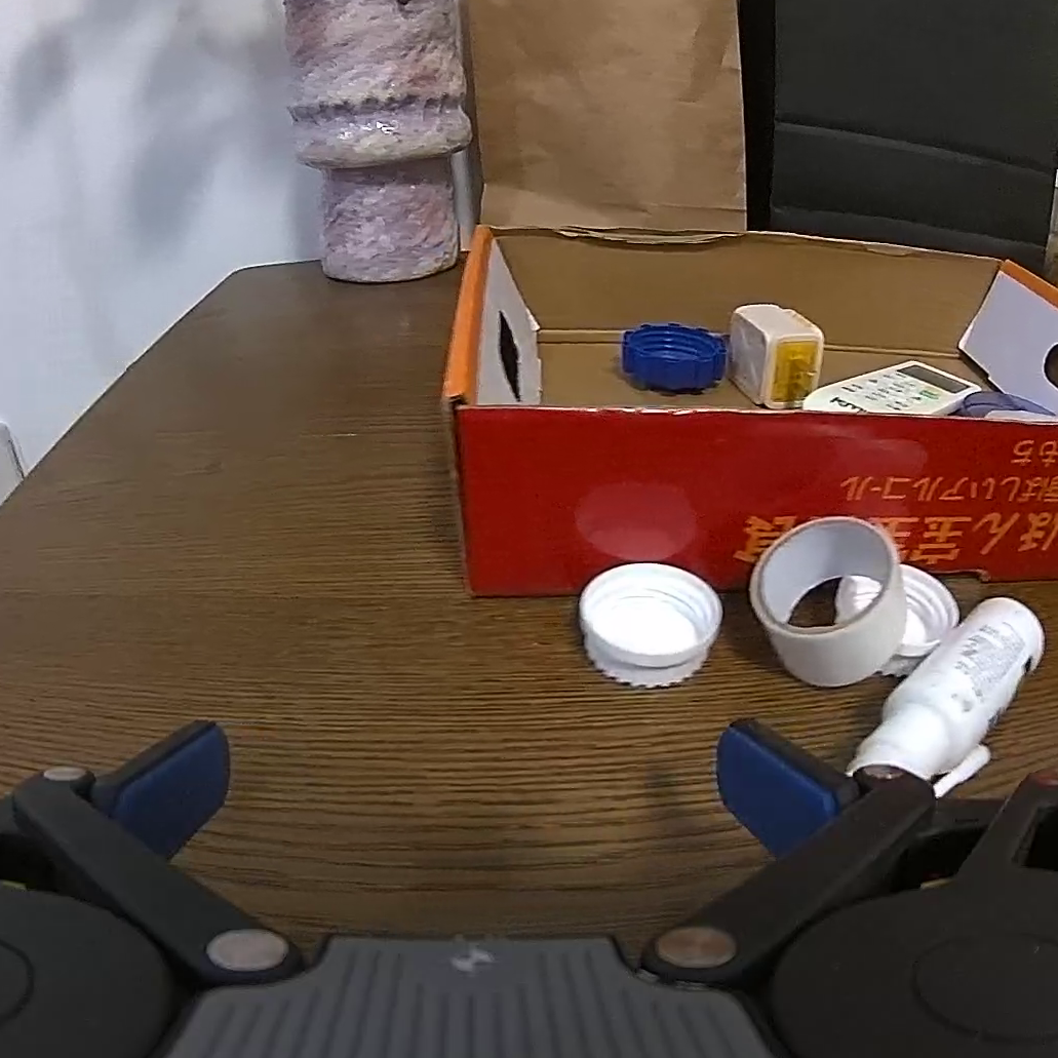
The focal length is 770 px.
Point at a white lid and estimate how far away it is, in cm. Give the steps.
Pixel: (649, 624)
Edge pixels: (579, 624), (720, 624)
Size in the image = 720 - 579 = 141 px
Physical size: about 4.1 cm
Distance from the camera = focal length * physical size / size in the image = 770 * 4.1 / 141 = 22.4 cm
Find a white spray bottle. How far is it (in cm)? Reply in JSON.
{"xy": [956, 686], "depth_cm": 16.7}
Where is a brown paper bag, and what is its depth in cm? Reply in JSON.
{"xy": [603, 79], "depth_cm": 48.1}
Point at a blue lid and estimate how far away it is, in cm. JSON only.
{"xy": [673, 357], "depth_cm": 35.1}
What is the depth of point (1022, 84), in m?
0.39
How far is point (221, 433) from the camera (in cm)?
36.0
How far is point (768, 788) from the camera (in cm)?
11.5
